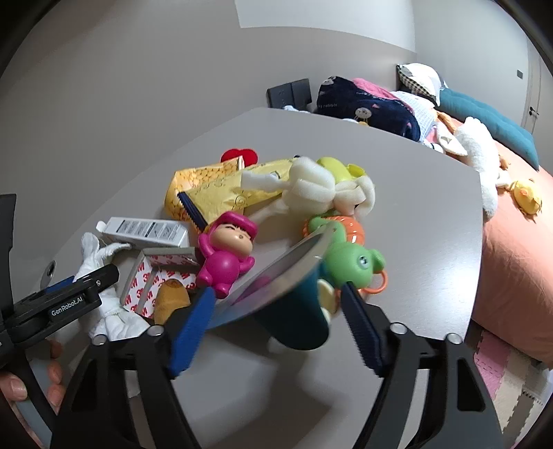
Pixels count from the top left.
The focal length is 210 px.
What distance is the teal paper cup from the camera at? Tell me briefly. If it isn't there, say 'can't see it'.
Estimated at 95mm.
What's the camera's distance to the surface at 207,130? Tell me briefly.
Somewhere near 396mm.
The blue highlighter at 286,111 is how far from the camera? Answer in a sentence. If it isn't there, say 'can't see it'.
can't see it
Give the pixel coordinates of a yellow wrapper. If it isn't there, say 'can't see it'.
214,193
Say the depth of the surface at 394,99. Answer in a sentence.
I'd estimate 431mm.
